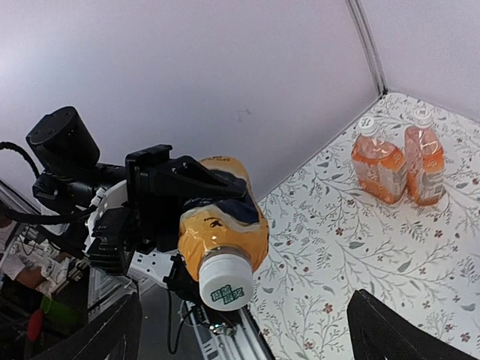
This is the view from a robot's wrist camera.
Operator: If you want to line up with the bottle, is it a left or a right move?
Options: right | left
Robot: left
Operator: Robot, how far are your fingertips from the cap (centimetres)? Round it.
Robot: 3 cm
Operator: Along the gripper's forward direction, how far do the fingertips have left to the bottle?
Options: 9 cm | 14 cm | 6 cm | 4 cm
Robot: 6 cm
